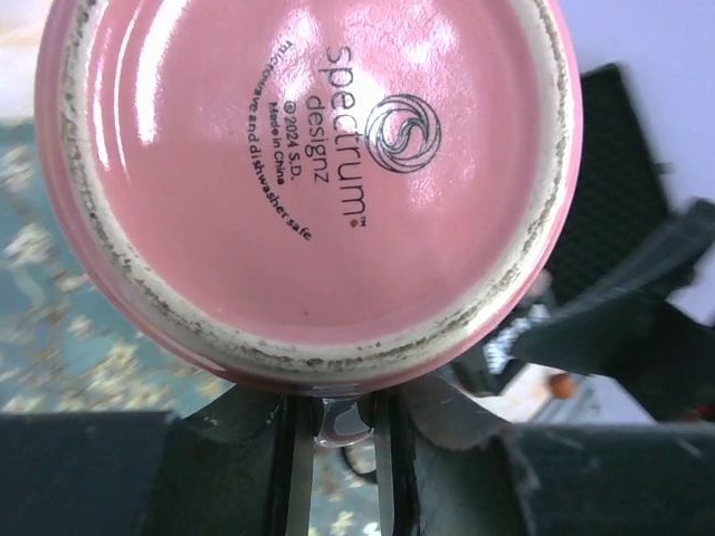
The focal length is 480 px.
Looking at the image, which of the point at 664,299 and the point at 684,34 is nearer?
the point at 664,299

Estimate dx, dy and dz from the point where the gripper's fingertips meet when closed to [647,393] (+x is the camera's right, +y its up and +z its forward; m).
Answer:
(0.147, -0.043, 0.091)

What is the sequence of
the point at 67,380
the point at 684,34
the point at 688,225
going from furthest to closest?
the point at 684,34 → the point at 67,380 → the point at 688,225

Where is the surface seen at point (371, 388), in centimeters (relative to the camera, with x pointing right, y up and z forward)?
(0.2, -1.9, 7.9)

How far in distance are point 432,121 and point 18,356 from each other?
31.6 centimetres

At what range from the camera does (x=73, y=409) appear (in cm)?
30.0

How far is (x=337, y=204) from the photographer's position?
7.1cm

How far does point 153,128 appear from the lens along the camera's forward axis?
0.067m

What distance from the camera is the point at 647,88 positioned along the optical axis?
68.1 cm

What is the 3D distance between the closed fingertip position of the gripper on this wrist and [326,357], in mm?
76

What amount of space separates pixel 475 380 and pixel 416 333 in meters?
0.506

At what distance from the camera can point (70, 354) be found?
306mm

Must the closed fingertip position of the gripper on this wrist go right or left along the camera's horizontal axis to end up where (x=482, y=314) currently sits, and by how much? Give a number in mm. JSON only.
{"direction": "right", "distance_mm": 24}

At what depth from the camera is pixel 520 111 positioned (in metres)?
0.076

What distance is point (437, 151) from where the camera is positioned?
0.240ft

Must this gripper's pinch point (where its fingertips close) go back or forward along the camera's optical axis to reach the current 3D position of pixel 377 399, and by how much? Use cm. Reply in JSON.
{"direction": "back", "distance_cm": 4.6}

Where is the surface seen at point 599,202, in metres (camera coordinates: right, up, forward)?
(0.342, 0.093, 0.691)

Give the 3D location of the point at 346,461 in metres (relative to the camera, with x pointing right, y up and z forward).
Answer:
(-0.010, -0.173, 0.430)

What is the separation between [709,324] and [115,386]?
34.8 cm

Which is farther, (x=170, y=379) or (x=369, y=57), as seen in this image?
(x=170, y=379)

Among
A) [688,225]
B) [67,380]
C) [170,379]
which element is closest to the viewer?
[688,225]

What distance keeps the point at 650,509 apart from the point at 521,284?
0.160 ft

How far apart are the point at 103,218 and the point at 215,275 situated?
0.056 feet

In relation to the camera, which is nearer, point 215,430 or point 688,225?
point 215,430

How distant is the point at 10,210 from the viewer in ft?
0.994

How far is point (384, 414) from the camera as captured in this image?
0.098 m

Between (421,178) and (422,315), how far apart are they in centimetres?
2.1
